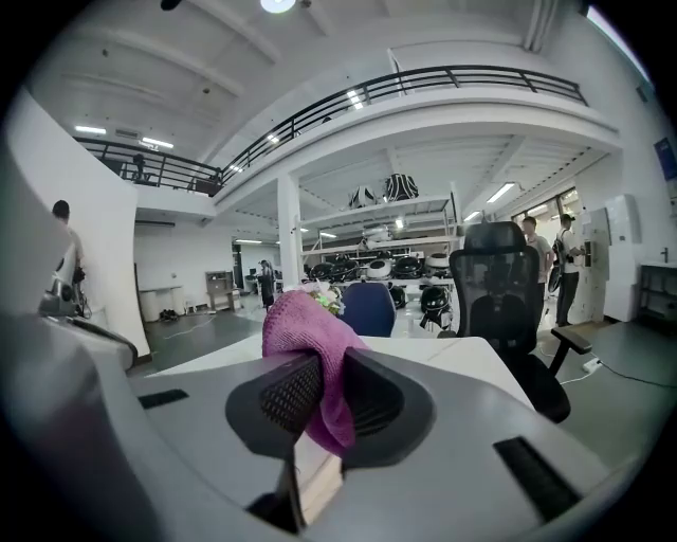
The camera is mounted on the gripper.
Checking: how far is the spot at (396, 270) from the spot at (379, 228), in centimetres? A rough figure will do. 52cm
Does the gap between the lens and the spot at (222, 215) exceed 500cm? nope
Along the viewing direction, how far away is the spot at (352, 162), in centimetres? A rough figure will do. 225cm
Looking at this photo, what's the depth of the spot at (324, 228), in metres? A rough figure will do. 2.63m
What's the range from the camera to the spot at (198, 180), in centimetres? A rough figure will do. 291cm
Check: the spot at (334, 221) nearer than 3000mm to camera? yep
